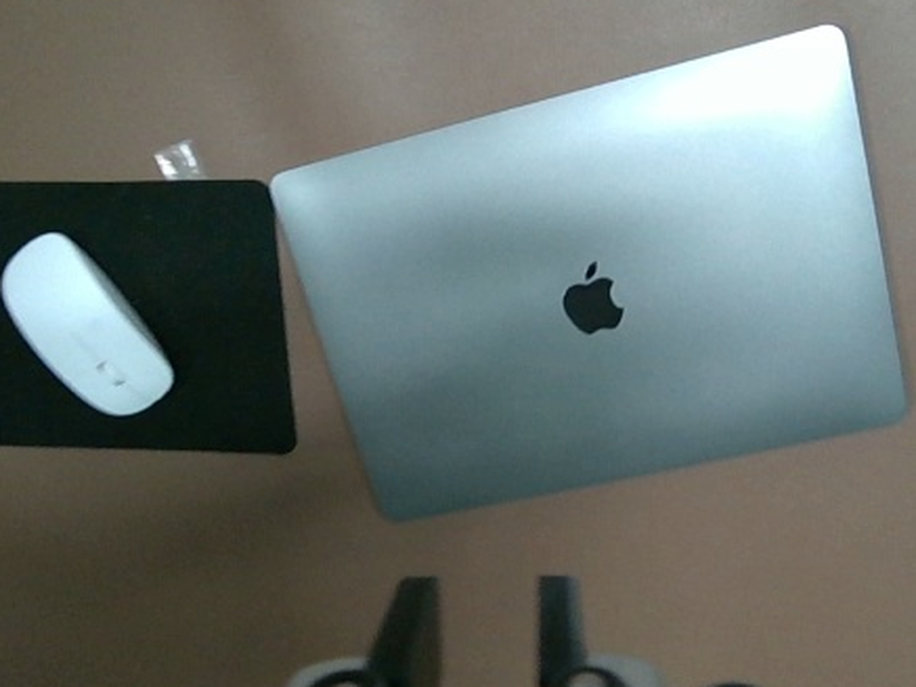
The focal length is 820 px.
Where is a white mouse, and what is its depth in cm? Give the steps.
Position in the image: (68, 308)
Edge pixels: (19, 249), (145, 406)
Size in pixels = sqrt((145 - 19)^2 + (406 - 249)^2) = 201 px
Actual size: about 11.1 cm
Distance = focal length * actual size / size in pixels = 820 * 11.1 / 201 = 45.3 cm
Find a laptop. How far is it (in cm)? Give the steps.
Position in the image: (623, 277)
Edge pixels: (330, 364), (875, 219)
Size in pixels = sqrt((875 - 330)^2 + (364 - 219)^2) = 564 px
Actual size: about 30.0 cm
Distance = focal length * actual size / size in pixels = 820 * 30.0 / 564 = 43.6 cm
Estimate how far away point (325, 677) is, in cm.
12.0
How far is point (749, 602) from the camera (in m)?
0.47
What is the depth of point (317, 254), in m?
0.44
